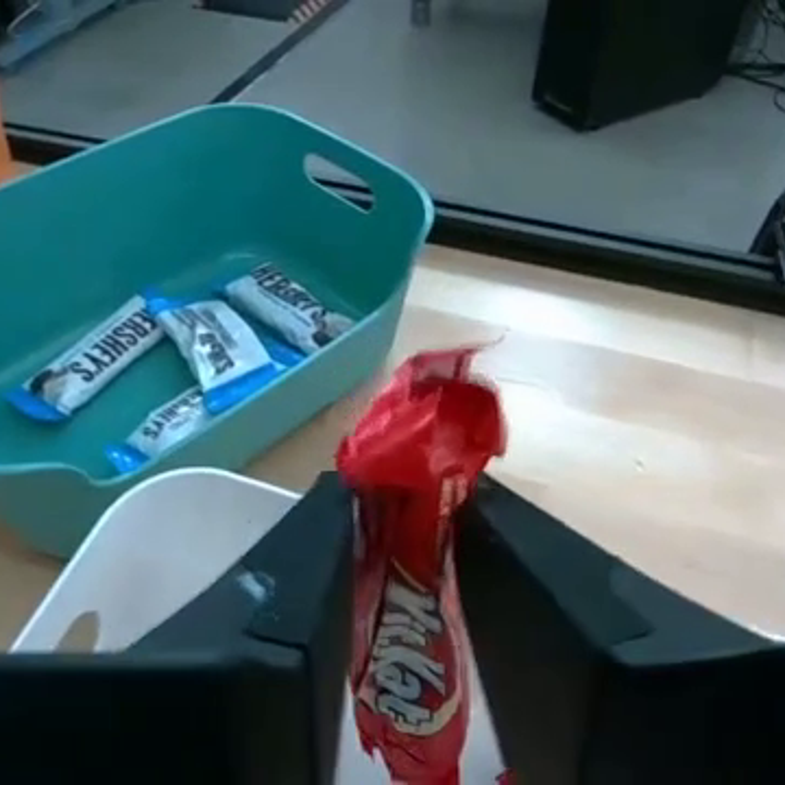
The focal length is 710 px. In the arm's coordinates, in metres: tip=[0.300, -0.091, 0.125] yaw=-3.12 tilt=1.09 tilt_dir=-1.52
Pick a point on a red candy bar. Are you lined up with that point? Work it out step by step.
Red candy bar: at (413, 546)
Going straight down, the gripper lands at: (419, 507)
Error right in the image ≈ -0.002 m
Error up in the image ≈ -0.010 m
Image right, in the arm's axes = (cos(yaw), sin(yaw)) = (cos(-3.12), sin(-3.12)) = (-1.000, -0.022)
Image up, in the arm's axes = (-sin(yaw), cos(yaw)) = (0.022, -1.000)
Move = error right * image right + error up * image up = -0.002 * (-1.000, -0.022) + (-0.010) * (0.022, -1.000) = (0.002, 0.010) m
Goal = tip + move = (0.300, -0.091) + (0.002, 0.010) = (0.302, -0.081) m
Distance to move = sqrt(0.002^2 + 0.010^2) = 0.010 m
Lined up (within 0.02 m)? 0.010 < 0.02, so yes
